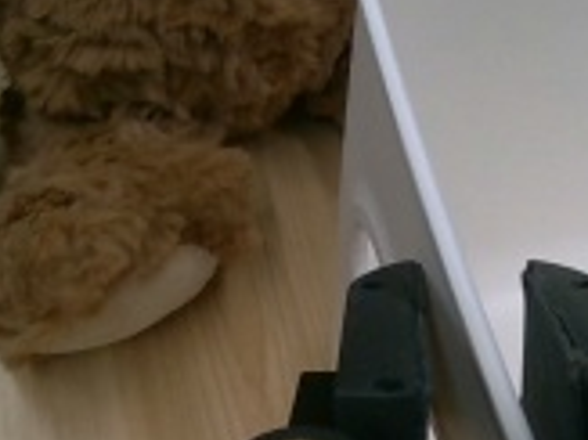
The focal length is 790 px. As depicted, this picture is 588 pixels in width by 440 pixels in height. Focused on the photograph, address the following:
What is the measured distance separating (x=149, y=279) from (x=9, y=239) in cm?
3.4

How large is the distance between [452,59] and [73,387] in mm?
142

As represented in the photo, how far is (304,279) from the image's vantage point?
258 millimetres

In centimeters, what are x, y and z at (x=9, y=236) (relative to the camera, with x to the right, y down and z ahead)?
(-6.7, 0.4, 20.1)

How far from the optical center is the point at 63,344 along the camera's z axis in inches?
8.25

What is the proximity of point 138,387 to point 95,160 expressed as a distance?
0.067 meters

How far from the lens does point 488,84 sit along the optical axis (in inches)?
7.74

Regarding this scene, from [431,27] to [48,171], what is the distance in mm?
106

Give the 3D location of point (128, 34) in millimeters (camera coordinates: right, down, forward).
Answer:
(-43, -50, 224)

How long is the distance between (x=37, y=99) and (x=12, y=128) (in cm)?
2.5

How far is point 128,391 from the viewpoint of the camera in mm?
235

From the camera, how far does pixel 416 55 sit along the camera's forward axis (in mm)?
187

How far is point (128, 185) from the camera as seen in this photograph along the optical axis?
209 mm

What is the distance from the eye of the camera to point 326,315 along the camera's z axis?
250mm

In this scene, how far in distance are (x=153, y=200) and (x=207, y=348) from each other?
0.186 feet

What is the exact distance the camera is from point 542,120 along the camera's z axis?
20.5cm

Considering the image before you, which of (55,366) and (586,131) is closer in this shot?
(586,131)

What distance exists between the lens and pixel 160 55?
228 millimetres

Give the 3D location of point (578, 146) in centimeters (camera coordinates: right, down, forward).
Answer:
(7.9, -2.1, 21.1)
